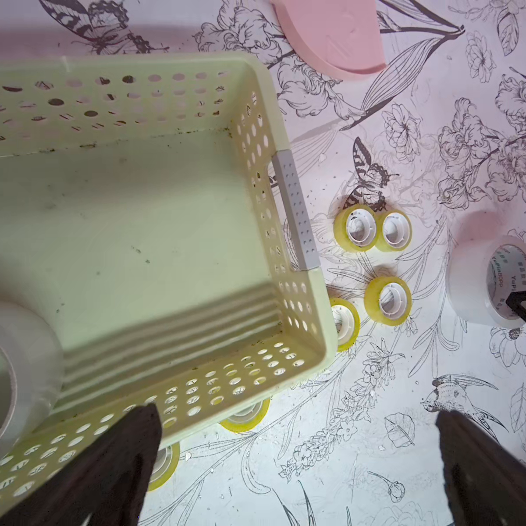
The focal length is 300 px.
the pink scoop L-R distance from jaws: 3.5 cm to the right
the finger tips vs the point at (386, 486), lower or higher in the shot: Higher
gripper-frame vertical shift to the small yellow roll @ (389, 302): 10.0 cm down
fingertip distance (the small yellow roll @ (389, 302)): 25.1 cm
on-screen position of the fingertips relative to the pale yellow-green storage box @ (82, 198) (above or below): Below
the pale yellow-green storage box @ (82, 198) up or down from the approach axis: Up
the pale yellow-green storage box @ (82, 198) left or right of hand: Left
